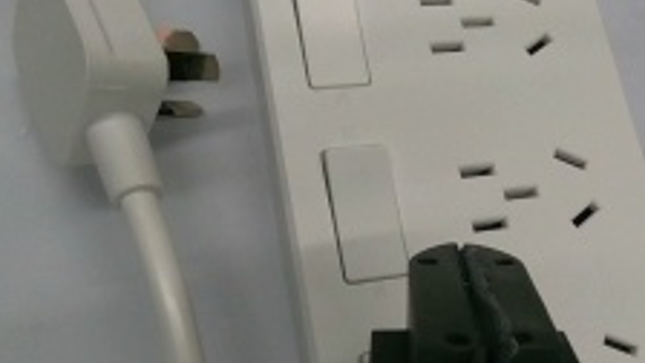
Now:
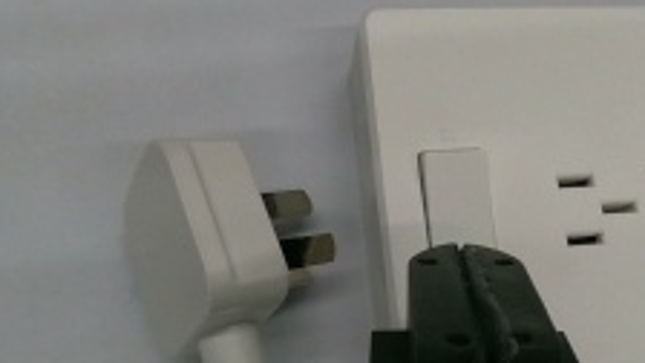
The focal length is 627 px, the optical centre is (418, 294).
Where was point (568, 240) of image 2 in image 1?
[432, 50]
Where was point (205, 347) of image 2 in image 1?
[90, 134]
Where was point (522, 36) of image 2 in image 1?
out of view
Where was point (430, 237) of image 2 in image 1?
[304, 45]
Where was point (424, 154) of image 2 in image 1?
out of view
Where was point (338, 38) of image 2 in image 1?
out of view
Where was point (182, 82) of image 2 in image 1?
out of view
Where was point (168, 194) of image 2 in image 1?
out of view
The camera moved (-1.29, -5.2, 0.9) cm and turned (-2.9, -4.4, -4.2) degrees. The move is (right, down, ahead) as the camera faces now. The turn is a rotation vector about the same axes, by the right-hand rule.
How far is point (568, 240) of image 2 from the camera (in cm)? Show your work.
In image 1: (432, 50)
Lens distortion: small
Without the rotation = (432, 50) rotated by (2.9, 4.4, 4.2) degrees = (501, 15)
Shift in y = 15 − 240 = -225 px
Pixels from centre = 15 − 294 = -279 px
Depth = (focal length × move down − pixels from centre × move ahead) / shift = (627 × (-5.2) − (-279) × 0.9) / (-225) = (-3260.4 − (-251.1)) / (-225) = -3009.3 / (-225) = 13.4 cm
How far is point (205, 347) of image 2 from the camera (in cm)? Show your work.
In image 1: (90, 134)
Lens distortion: small
Without the rotation = (90, 134) rotated by (2.9, 4.4, 4.2) degrees = (158, 85)
Shift in y = 85 − 347 = -262 px
Pixels from centre = 85 − 294 = -209 px
Depth = (focal length × move down − pixels from centre × move ahead) / shift = (627 × (-5.2) − (-209) × 0.9) / (-262) = (-3260.4 − (-188.1)) / (-262) = -3072.3 / (-262) = 11.7 cm
